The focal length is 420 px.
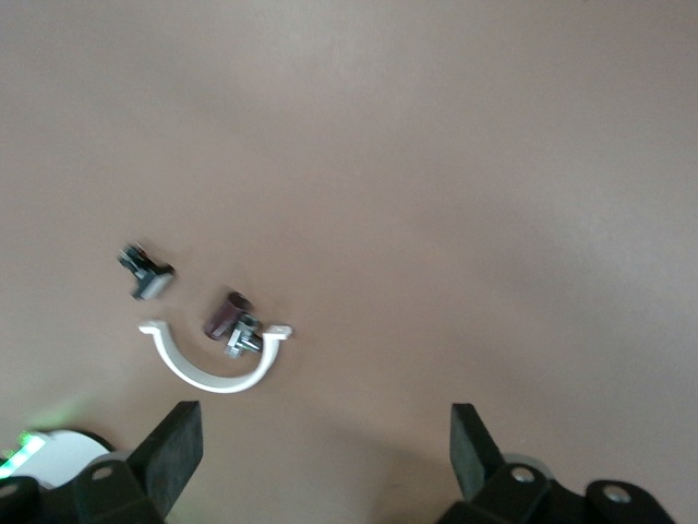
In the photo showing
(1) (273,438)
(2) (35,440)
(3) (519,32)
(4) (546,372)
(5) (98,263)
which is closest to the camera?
(3) (519,32)

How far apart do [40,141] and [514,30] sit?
55.1 cm

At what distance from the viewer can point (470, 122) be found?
0.427 meters

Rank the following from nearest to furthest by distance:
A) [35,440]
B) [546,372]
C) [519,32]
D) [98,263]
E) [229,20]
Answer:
[519,32] → [229,20] → [546,372] → [98,263] → [35,440]

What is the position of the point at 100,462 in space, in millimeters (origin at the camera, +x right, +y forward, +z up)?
(-66, 109, -51)

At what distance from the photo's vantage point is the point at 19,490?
96 mm

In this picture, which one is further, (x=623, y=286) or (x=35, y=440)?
(x=35, y=440)

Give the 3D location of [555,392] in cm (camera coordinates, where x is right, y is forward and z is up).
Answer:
(24.1, 49.9, -14.9)

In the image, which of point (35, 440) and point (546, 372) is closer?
point (546, 372)

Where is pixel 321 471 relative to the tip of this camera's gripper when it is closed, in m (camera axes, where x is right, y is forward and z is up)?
(-0.034, 0.428, -0.225)

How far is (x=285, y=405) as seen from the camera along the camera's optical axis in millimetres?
570

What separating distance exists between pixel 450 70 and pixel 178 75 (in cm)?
29.3

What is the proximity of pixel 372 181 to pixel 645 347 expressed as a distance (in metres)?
0.354

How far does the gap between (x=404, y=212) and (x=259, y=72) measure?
0.215m

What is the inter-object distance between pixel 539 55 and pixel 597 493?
41.2cm

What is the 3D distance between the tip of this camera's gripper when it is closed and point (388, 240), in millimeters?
331

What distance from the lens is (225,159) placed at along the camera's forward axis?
48.1cm

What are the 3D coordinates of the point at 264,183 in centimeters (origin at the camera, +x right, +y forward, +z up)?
(-10.0, 48.2, 9.4)

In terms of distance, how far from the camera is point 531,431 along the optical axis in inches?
20.45

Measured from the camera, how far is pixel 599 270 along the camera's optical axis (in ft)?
1.471

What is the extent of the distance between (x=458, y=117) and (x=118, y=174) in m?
0.402

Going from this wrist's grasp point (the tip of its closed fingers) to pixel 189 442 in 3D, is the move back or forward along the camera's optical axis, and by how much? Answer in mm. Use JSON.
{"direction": "back", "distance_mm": 24}

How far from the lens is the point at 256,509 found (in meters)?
0.636

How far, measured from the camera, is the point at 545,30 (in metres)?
0.392

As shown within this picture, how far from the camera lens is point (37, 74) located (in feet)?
1.601

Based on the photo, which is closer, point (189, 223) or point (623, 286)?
point (623, 286)

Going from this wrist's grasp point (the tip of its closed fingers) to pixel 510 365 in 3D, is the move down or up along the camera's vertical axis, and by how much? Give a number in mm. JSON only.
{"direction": "down", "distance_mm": 54}
